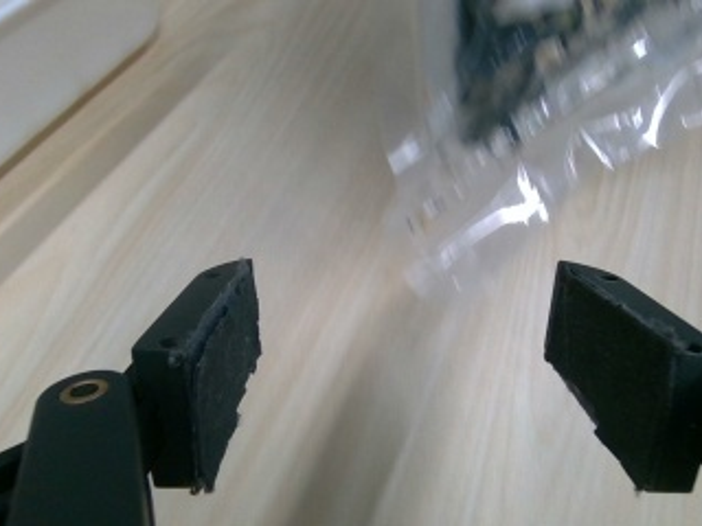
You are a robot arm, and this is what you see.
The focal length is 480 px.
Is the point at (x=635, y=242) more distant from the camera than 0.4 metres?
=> No
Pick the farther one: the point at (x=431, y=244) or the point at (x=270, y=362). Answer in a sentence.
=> That's the point at (x=431, y=244).
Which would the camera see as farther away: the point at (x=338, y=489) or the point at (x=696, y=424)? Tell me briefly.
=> Looks like the point at (x=338, y=489).
